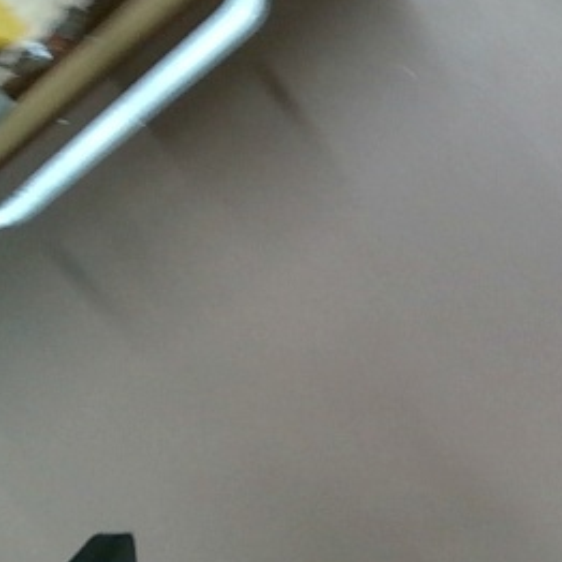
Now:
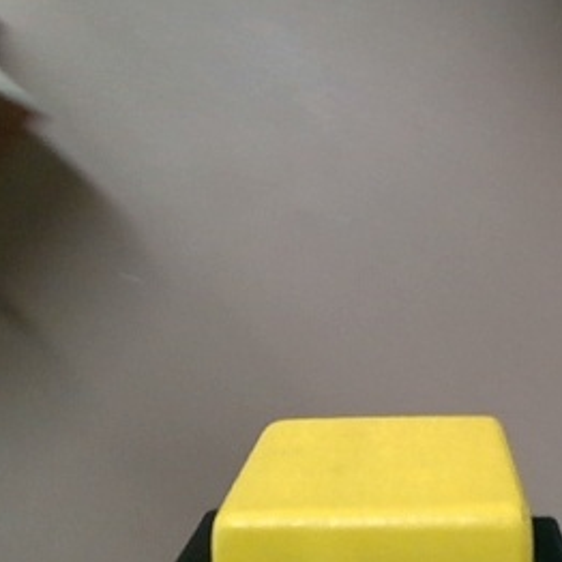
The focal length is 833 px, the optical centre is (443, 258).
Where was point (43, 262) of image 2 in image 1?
[319, 44]
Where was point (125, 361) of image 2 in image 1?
[390, 161]
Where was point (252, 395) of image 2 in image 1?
[519, 218]
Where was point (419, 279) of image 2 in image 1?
out of view
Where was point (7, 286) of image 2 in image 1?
[279, 65]
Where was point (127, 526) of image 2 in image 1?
[371, 336]
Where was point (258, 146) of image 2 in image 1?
out of view
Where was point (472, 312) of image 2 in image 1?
out of view
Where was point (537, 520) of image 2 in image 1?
on the gripper
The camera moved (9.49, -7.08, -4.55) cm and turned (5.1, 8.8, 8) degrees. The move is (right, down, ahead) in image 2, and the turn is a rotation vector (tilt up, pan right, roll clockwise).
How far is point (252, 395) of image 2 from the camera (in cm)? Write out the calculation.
In image 1: (519, 218)
Lens distortion: small
With the camera's turn undone = (519, 218) rotated by (-5.1, -8.8, -8) degrees = (390, 291)
Shift in x = 390 - 252 = 138 px
Pixels from centre = 390 - 443 = -53 px
Depth = (focal length * move right - pixels from centre * move ahead) / shift = (833 * 9.49 - (-53) * (-4.55)) / 138 = (7905.17 - 241.15) / 138 = 7664.02 / 138 = 55.5 cm
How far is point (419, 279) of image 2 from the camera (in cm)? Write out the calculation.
In image 1: out of view, so can't triangulate
Depth ~ 56.3 cm
